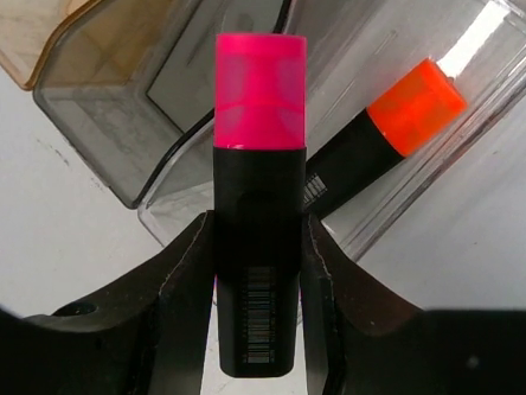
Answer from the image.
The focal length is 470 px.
How wide is the pink-capped marker seen at <260, 109> where the fingers would close on it?
Answer:
25 millimetres
Is the orange-capped marker seen at <423, 103> or is the pink-capped marker seen at <260, 109> the farther one from the camera?
A) the orange-capped marker B) the pink-capped marker
Answer:
A
Kindly provide the distance between the orange-capped marker seen at <423, 103> and the pink-capped marker seen at <260, 109>.
A) 81 millimetres B) 25 millimetres C) 45 millimetres
Answer:
A
